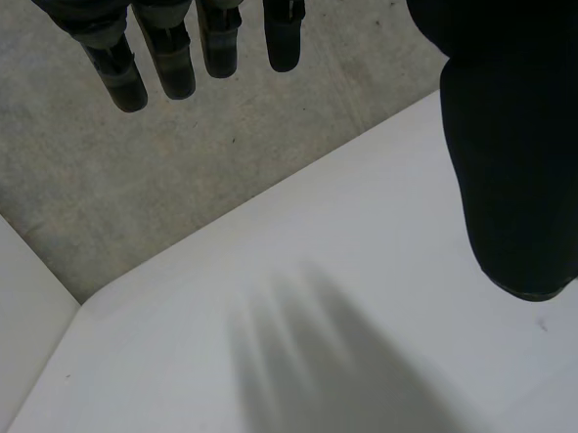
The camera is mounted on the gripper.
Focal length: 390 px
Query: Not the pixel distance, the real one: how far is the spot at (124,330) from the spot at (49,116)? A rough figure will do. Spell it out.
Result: thirty-five centimetres
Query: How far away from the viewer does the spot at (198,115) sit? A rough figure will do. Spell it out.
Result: sixty-one centimetres
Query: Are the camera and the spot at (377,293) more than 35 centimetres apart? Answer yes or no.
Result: no
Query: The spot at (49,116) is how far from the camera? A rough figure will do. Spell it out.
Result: fifty-six centimetres
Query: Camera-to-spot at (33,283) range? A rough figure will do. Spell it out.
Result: fifty-five centimetres
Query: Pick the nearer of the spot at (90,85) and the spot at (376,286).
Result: the spot at (376,286)
